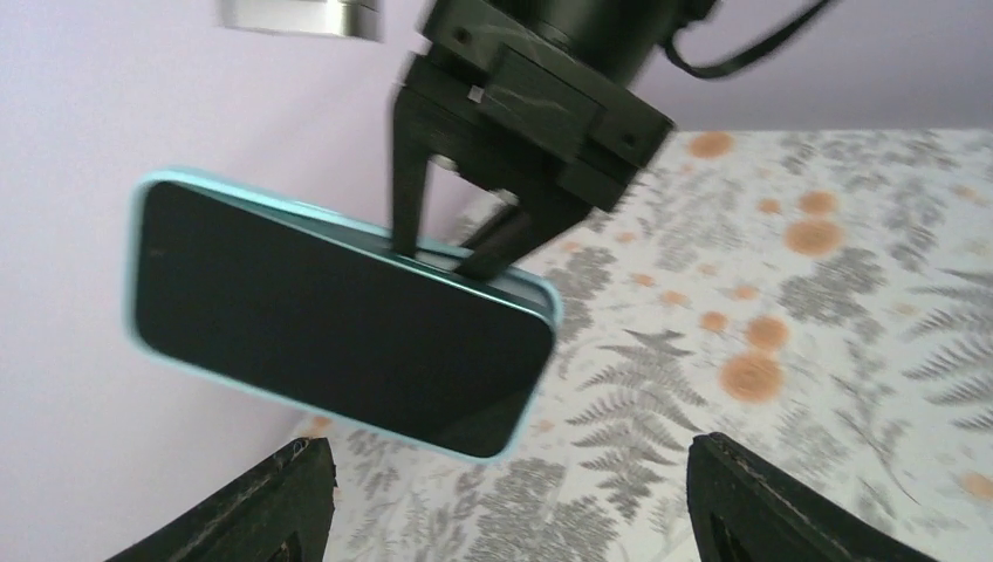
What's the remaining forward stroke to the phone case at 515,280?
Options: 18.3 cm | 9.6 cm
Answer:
9.6 cm
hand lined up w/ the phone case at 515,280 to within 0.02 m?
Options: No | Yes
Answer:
Yes
